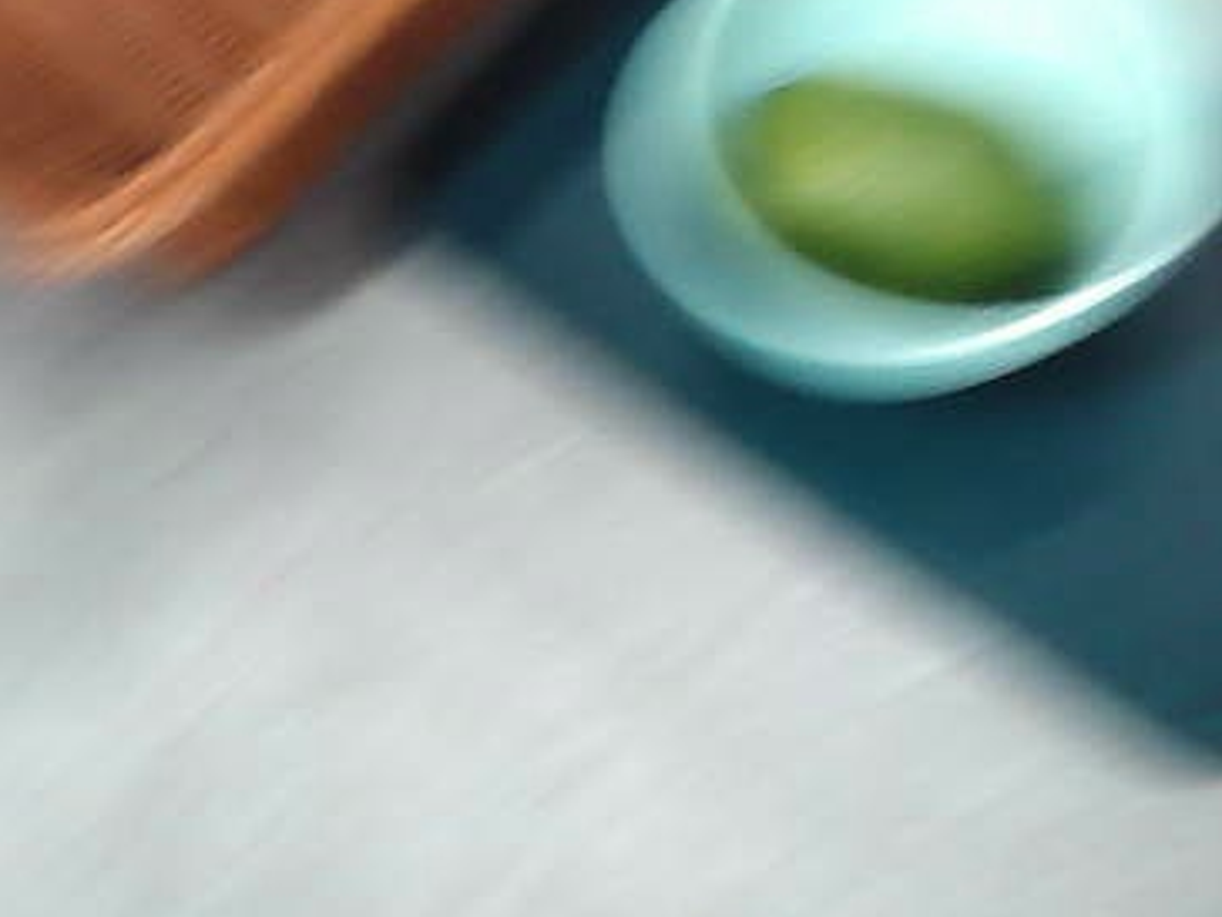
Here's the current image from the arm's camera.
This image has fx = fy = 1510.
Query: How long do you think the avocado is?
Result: 86 mm
